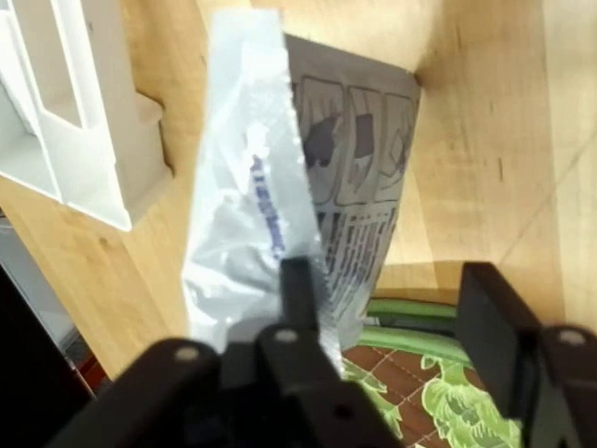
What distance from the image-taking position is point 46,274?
50.4 cm

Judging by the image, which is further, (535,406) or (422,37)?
(422,37)

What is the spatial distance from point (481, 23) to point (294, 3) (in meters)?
0.069

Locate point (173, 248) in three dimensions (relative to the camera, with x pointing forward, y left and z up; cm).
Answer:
(38.5, 7.5, -1.5)

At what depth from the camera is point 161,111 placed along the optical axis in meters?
0.307

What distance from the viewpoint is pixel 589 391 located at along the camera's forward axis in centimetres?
10.3

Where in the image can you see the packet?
[263, 181]

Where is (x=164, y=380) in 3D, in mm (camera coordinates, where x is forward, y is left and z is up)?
(108, 22, -26)

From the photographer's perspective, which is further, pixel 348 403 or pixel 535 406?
pixel 535 406

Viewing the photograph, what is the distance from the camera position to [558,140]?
0.724ft

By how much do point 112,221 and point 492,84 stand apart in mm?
192

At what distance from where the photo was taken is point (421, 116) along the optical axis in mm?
242

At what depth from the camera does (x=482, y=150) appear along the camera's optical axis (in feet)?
0.781

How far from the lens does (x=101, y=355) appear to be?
1.806 ft

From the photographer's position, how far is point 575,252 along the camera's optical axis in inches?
9.62

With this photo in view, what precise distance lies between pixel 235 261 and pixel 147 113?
0.539 ft

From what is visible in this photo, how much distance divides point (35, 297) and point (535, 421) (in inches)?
41.92

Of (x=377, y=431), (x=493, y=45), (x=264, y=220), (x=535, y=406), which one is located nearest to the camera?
(x=377, y=431)
